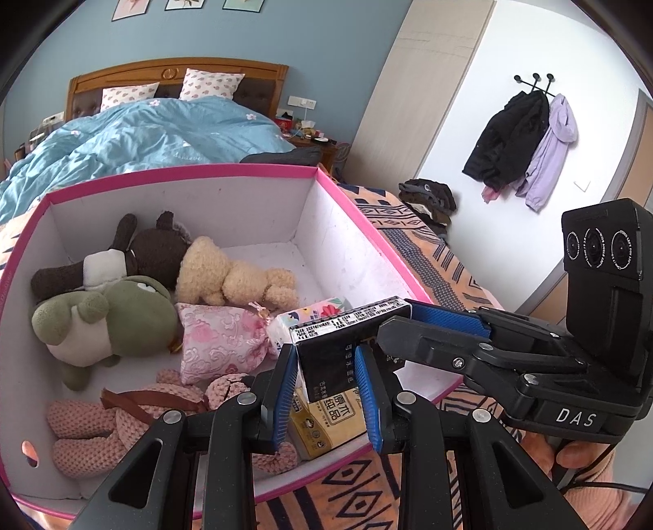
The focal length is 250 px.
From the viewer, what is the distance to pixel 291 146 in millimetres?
1028

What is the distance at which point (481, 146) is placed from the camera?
3.346ft

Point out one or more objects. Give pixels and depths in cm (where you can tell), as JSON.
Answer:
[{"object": "brown plush", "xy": [155, 253], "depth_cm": 17.5}, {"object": "blue duvet", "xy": [143, 139], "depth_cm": 60.7}, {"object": "floral tissue pack", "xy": [314, 316]}, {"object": "green plush", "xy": [106, 322]}, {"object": "pink-rimmed white box", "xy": [336, 234], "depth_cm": 23.5}, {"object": "cream bear", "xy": [233, 277], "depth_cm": 20.2}]

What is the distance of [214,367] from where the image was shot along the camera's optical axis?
0.153 m

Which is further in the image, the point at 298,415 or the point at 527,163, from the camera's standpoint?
the point at 527,163

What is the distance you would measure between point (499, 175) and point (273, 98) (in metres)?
1.634

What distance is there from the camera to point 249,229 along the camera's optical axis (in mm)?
265

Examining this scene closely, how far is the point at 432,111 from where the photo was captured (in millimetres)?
1373

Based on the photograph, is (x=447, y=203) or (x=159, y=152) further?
(x=447, y=203)

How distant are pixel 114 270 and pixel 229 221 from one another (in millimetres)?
130

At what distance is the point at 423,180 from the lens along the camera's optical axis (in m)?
1.393

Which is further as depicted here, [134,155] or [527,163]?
[527,163]

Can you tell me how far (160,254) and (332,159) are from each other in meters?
2.009

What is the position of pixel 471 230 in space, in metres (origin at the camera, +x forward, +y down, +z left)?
(1.371, -0.363, -0.905)

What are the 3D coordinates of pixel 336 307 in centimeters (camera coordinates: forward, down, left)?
(21.8, 1.7, -0.7)

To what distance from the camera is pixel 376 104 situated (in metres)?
1.787

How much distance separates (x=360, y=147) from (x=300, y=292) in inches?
89.36

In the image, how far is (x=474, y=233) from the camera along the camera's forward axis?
4.464 ft
